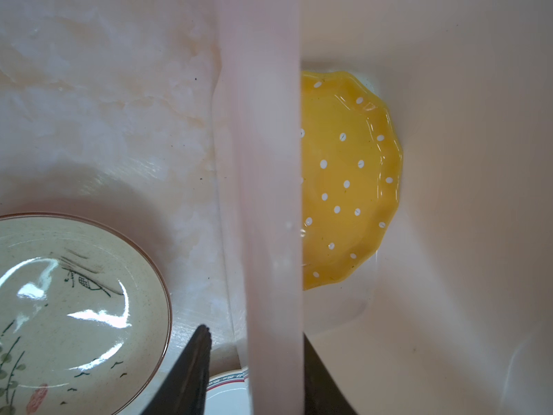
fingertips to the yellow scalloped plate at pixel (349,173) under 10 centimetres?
no
